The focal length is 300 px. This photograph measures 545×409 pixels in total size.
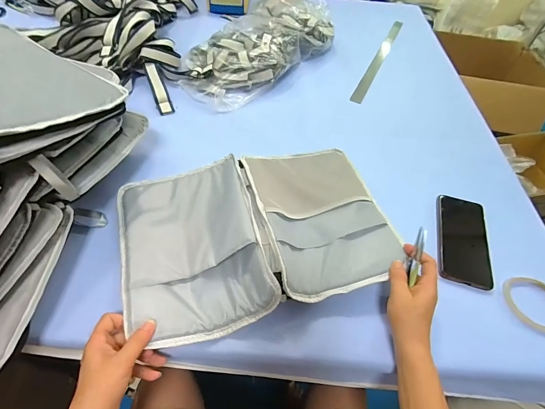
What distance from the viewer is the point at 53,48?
0.714 meters

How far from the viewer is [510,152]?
93.6 centimetres

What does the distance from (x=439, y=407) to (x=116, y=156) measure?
0.561m

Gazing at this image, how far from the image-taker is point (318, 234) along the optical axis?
0.481m

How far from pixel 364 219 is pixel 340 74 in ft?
1.736

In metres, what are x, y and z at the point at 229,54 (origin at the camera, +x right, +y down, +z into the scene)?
(-0.106, -0.370, 0.750)

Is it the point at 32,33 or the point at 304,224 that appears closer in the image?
the point at 304,224

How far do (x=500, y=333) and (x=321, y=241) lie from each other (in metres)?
0.304

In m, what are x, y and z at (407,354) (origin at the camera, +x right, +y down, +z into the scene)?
(0.164, 0.183, 0.368)

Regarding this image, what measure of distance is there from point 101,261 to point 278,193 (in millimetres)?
297

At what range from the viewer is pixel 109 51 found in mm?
688

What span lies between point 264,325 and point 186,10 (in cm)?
101.2

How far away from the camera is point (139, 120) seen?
557 mm

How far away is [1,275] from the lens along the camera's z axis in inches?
14.11

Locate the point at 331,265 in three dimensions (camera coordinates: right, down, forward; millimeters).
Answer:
(86, 91, 447)

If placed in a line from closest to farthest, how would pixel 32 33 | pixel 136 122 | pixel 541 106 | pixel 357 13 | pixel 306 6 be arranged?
pixel 136 122 → pixel 32 33 → pixel 306 6 → pixel 357 13 → pixel 541 106

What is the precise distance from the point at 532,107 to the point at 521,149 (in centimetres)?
39.5

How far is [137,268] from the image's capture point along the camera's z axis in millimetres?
423

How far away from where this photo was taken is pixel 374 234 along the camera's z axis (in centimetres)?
47.1

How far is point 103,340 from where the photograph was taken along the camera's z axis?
346 mm

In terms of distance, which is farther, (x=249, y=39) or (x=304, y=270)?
(x=249, y=39)

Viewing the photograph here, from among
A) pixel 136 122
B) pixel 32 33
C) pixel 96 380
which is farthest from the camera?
pixel 32 33

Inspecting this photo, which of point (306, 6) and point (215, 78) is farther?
point (306, 6)
